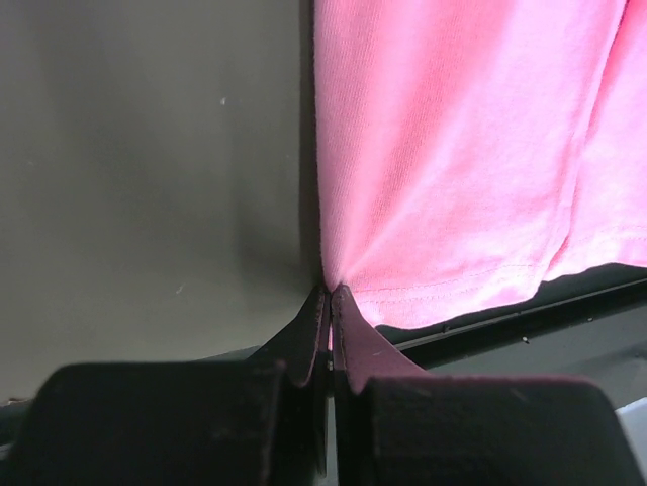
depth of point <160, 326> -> 13.2 centimeters.
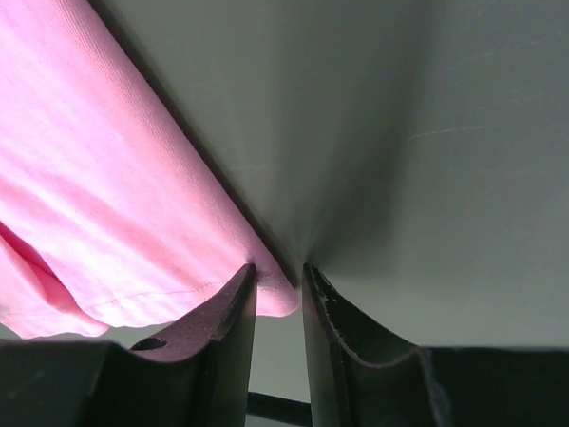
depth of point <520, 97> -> 8.9 centimeters.
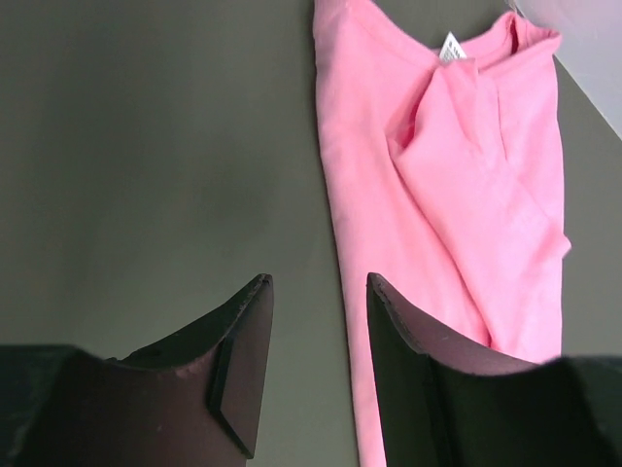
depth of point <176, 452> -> 6.1 centimeters.
